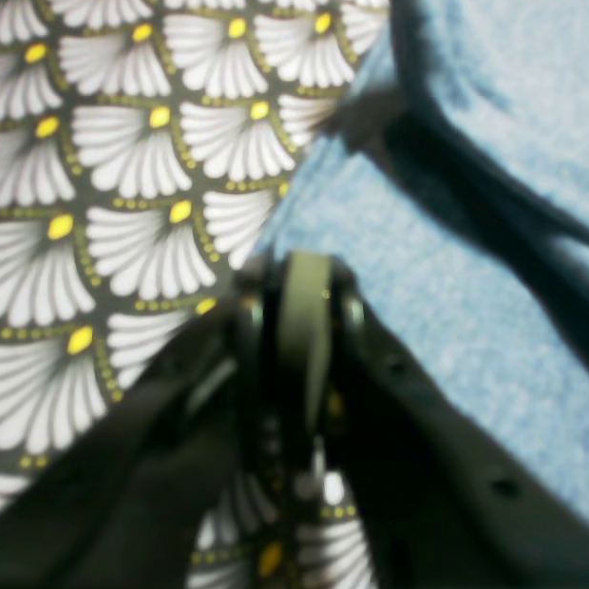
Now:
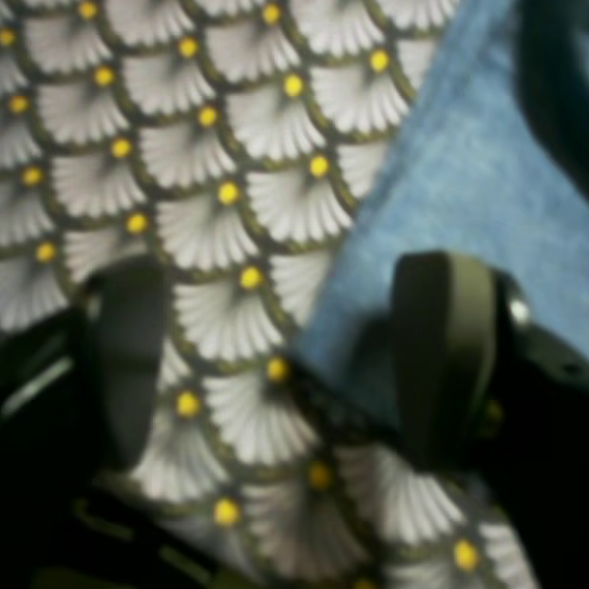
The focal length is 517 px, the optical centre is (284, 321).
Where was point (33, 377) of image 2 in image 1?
on the gripper
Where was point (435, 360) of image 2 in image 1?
on the gripper
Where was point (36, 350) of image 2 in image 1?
on the gripper
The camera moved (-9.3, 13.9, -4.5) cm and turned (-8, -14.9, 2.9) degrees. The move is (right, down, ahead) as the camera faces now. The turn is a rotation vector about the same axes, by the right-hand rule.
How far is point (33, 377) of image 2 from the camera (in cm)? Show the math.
In image 1: it moves with the camera, so can't triangulate
Depth ≈ 7.5 cm
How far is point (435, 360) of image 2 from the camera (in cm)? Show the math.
In image 1: it moves with the camera, so can't triangulate
Depth ≈ 8.5 cm
